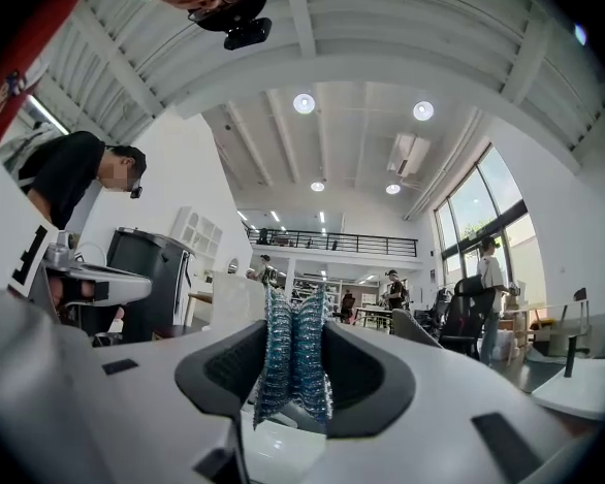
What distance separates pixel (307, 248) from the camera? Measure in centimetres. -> 580.1 cm.
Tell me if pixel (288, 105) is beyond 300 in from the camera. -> No.
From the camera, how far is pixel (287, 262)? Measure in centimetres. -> 597.8 cm.
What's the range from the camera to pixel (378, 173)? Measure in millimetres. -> 5126 mm.
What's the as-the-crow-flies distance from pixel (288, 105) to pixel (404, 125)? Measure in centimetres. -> 333.4 cm.
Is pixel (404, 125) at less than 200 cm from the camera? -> No.
